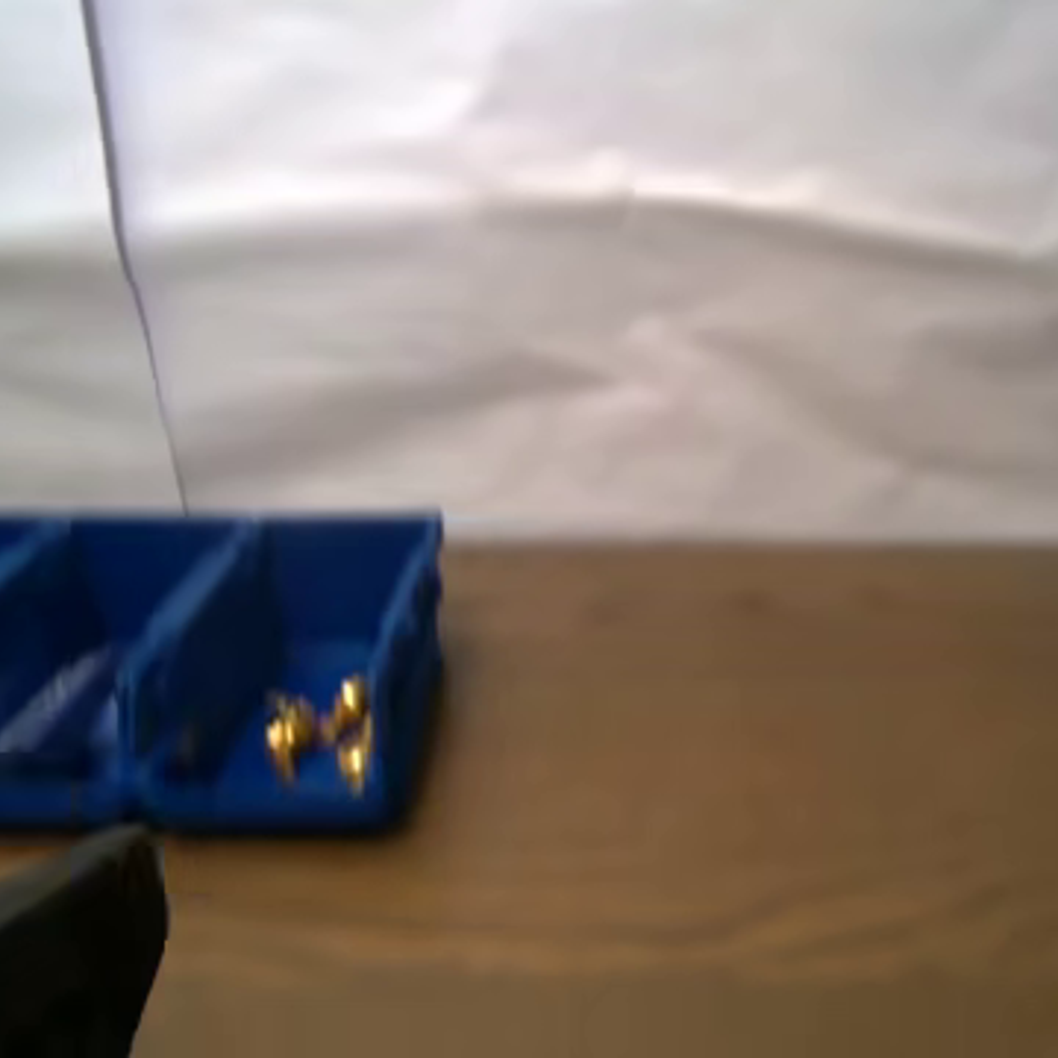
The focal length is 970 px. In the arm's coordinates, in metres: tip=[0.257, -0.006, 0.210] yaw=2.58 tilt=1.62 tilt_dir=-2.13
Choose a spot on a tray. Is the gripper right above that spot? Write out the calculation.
Tray: pixel (409, 636)
Going straight down, the gripper lands: below the image
Offset right in the image ~ -0.103 m
Offset up in the image ~ 0.285 m
Image right, in the arm's axes = (cos(yaw), sin(yaw)) = (cos(2.58), sin(2.58)) = (-0.846, 0.533)
Image up, in the arm's axes = (-sin(yaw), cos(yaw)) = (-0.533, -0.846)
Move = offset right * image right + offset up * image up = -0.103 * (-0.846, 0.533) + 0.285 * (-0.533, -0.846) = (-0.065, -0.296) m
Goal = tip + move = (0.257, -0.006) + (-0.065, -0.296) = (0.192, -0.302) m
Length of the move = sqrt((-0.065)**2 + (-0.296)**2) = 0.303 m
Lined up (within 0.02 m)? 0.303 >= 0.02, so no
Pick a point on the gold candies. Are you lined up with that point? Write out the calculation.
Gold candies: pixel (315, 733)
Going straight down, the gripper lands: below the image
Offset right in the image ~ -0.156 m
Offset up in the image ~ 0.294 m
Image right, in the arm's axes = (cos(yaw), sin(yaw)) = (cos(2.58), sin(2.58)) = (-0.846, 0.533)
Image up, in the arm's axes = (-sin(yaw), cos(yaw)) = (-0.533, -0.846)
Move = offset right * image right + offset up * image up = -0.156 * (-0.846, 0.533) + 0.294 * (-0.533, -0.846) = (-0.025, -0.332) m
Goal = tip + move = (0.257, -0.006) + (-0.025, -0.332) = (0.232, -0.338) m
Length of the move = sqrt((-0.025)**2 + (-0.332)**2) = 0.333 m
Lined up (within 0.02 m)? 0.333 >= 0.02, so no
